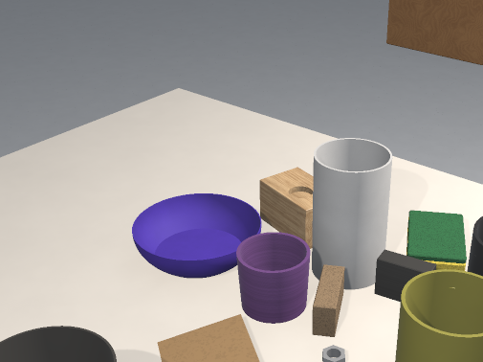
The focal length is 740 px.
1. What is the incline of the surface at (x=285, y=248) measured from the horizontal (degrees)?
87°
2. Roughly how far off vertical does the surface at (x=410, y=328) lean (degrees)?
0°
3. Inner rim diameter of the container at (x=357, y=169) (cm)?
7.1 cm
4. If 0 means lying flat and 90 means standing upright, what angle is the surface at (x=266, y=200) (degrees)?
90°
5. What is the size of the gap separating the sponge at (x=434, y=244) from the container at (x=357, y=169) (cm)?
2.2 cm
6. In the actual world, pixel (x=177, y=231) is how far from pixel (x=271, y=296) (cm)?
19.4 cm
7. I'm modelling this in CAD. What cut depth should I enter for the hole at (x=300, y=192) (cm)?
0.7 cm
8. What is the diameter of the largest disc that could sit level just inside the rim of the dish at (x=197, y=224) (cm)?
13.2 cm
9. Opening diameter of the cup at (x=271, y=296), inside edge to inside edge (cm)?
6.3 cm
